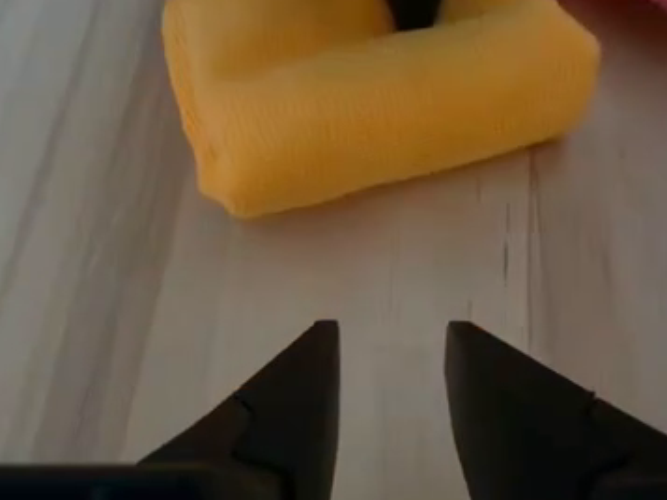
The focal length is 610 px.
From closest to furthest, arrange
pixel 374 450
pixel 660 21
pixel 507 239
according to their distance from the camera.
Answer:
pixel 374 450, pixel 507 239, pixel 660 21

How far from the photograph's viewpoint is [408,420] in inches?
6.20

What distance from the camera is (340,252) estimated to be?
0.179m

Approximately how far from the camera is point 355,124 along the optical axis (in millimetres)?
160

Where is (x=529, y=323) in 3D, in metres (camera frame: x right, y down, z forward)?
(0.054, 0.020, 0.165)

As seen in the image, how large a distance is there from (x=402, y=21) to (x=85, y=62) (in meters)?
0.118

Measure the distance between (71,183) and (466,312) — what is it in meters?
0.132

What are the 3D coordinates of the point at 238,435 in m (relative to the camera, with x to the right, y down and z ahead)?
(-0.010, 0.020, 0.065)

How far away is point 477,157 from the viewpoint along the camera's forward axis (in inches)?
7.01

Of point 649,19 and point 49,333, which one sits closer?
point 49,333

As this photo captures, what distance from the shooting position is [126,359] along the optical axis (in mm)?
172

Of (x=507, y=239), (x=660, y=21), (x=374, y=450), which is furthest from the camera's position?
(x=660, y=21)

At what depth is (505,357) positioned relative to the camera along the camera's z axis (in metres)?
0.087

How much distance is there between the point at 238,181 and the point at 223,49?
0.125 feet

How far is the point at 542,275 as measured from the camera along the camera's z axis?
0.170 metres

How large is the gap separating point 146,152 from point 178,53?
46 mm

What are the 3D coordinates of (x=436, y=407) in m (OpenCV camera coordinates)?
(0.027, 0.041, 0.158)

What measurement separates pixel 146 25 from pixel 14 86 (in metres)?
0.052

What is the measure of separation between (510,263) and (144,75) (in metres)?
0.141

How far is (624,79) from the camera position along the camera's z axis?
0.196 metres

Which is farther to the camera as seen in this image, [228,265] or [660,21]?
[660,21]

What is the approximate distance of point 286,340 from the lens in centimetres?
17.0

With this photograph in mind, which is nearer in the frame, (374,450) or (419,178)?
(374,450)
